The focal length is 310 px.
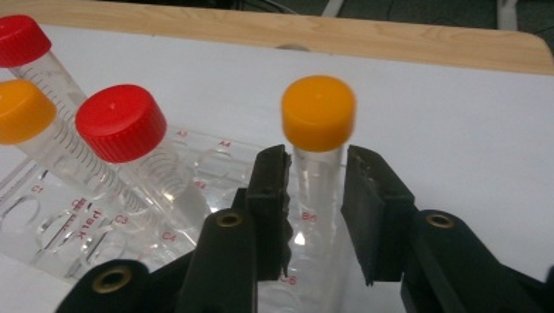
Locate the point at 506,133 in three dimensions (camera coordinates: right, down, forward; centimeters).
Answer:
(16.3, -1.6, 21.3)

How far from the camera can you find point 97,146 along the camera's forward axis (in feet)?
0.27

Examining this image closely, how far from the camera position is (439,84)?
250 millimetres

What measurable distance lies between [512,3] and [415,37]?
1.35 metres

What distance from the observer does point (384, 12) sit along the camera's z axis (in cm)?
143.3

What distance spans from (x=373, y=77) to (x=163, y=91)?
7.44 inches

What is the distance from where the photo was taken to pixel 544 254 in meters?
0.16

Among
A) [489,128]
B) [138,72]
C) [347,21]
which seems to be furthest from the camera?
[347,21]

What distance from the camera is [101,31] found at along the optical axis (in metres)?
0.36

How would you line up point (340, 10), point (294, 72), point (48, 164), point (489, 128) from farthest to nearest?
1. point (340, 10)
2. point (294, 72)
3. point (489, 128)
4. point (48, 164)

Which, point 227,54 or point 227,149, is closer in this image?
point 227,149

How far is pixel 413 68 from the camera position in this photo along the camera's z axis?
26.4 cm

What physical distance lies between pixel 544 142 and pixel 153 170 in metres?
0.25

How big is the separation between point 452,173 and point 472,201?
2.2 cm

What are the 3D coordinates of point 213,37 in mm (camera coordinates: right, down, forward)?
(-75, -141, 366)

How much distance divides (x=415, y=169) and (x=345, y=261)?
8.1 cm

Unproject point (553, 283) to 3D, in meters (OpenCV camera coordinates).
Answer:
(0.050, 0.023, 0.055)

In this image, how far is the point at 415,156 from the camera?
21.1cm

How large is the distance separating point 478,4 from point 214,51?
157.0 cm

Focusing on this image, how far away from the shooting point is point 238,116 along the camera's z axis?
0.835ft

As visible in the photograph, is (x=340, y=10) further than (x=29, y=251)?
Yes

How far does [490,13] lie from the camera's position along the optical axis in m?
1.33

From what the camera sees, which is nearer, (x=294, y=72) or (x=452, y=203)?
(x=452, y=203)
